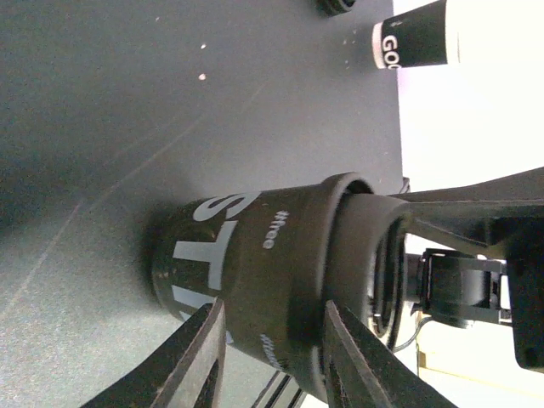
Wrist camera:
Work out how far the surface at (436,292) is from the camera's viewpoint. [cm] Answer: About 38 cm
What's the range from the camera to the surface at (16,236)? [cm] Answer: About 12 cm
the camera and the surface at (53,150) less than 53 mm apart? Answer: No
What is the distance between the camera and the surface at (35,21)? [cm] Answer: About 12 cm
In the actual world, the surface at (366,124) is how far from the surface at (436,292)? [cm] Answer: About 23 cm
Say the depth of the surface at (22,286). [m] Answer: About 0.12 m
